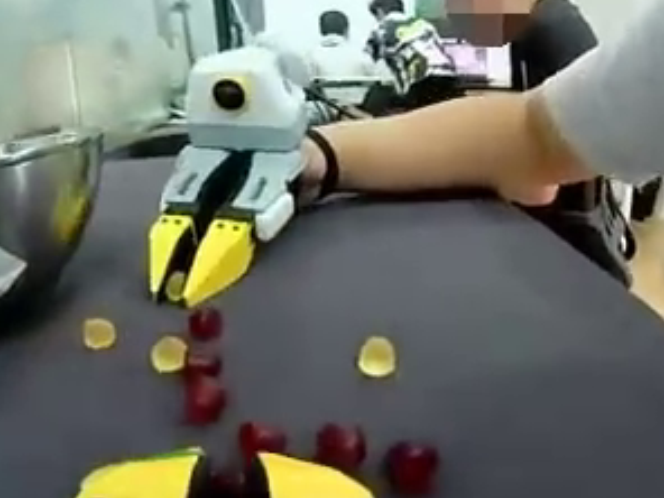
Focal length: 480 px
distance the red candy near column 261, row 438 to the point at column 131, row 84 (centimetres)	165.0
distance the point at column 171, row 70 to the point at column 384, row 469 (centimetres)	222.6
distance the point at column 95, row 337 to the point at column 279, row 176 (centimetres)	16.1
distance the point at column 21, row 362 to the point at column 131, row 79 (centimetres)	157.1
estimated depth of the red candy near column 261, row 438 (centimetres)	13.3
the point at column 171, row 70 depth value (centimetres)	202.6
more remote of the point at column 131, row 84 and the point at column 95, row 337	point at column 131, row 84
